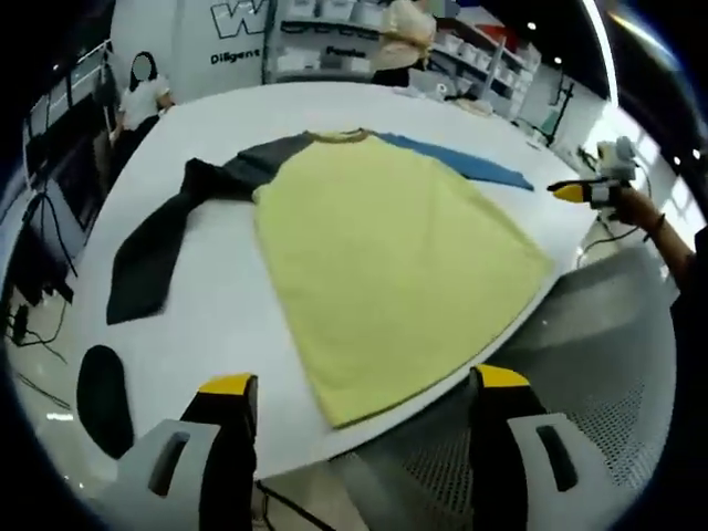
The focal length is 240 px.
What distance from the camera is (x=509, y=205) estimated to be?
37.3cm

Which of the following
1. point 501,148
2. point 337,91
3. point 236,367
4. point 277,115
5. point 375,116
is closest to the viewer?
point 236,367

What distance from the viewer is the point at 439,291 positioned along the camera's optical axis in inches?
8.68

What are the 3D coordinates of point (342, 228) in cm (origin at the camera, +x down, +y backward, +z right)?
(-3.9, -25.0, -1.8)

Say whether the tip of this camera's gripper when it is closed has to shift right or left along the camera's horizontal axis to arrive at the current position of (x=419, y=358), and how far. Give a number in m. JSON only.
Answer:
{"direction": "right", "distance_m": 0.052}

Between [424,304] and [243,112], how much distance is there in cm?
64.5

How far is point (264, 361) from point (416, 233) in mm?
206

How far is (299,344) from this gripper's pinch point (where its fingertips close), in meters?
0.06

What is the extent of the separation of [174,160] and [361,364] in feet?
1.52

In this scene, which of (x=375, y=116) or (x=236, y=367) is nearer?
(x=236, y=367)

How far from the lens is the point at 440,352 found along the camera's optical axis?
0.598ft

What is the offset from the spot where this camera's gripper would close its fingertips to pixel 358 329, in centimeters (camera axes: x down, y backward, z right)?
(0.1, -6.1, 0.3)

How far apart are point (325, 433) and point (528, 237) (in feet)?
1.29

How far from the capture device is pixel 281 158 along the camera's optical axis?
1.052ft

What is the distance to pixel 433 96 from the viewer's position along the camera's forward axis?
1006 millimetres

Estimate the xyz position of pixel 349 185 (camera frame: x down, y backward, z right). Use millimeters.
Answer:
(-106, -300, -13)

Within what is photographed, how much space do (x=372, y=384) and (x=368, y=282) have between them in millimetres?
91

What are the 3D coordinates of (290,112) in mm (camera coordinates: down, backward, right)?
(-391, -491, -175)

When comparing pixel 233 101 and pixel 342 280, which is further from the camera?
pixel 233 101

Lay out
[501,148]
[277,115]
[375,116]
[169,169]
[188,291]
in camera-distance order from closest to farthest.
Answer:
[188,291]
[169,169]
[277,115]
[375,116]
[501,148]

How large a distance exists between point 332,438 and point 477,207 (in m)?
0.36

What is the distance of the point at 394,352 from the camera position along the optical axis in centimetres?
17.8

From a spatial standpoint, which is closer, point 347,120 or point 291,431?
point 291,431

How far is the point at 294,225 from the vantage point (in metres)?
0.24

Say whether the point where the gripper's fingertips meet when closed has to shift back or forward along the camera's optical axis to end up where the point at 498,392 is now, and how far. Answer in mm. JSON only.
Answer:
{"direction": "back", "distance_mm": 49}

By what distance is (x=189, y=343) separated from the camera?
5.88 inches

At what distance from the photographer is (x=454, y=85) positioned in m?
1.14
